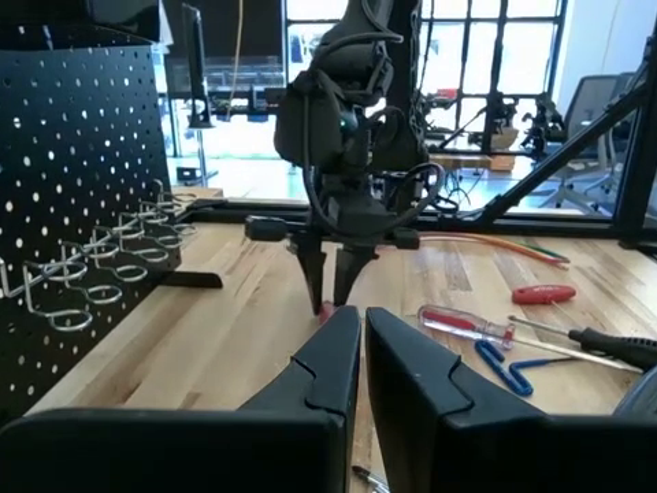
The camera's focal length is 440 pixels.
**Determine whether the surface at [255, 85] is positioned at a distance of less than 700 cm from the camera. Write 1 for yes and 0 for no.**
1

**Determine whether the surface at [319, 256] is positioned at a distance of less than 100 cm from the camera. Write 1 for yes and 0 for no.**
1

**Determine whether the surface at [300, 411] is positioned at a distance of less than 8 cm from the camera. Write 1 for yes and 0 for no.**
1

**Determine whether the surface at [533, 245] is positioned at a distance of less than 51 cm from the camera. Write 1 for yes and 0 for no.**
0

